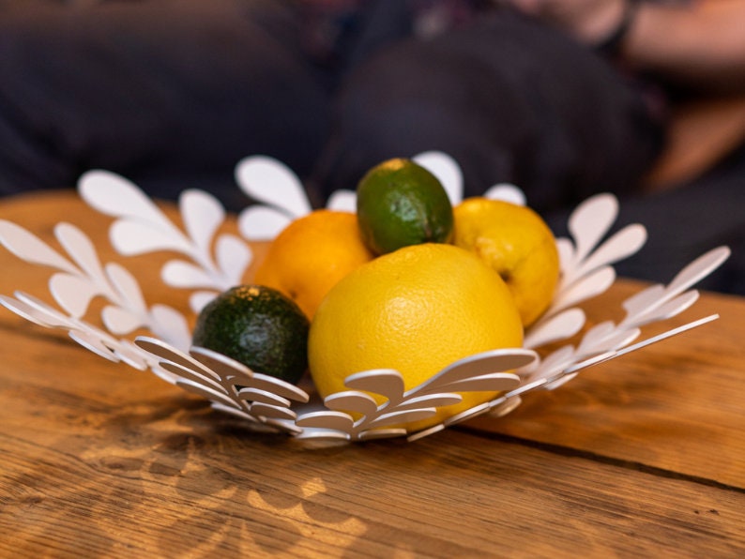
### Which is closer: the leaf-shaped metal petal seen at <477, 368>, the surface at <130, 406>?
The leaf-shaped metal petal seen at <477, 368>

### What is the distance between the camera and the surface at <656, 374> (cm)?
72 cm

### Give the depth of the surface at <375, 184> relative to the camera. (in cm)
65 cm

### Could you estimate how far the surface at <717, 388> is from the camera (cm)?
71 cm

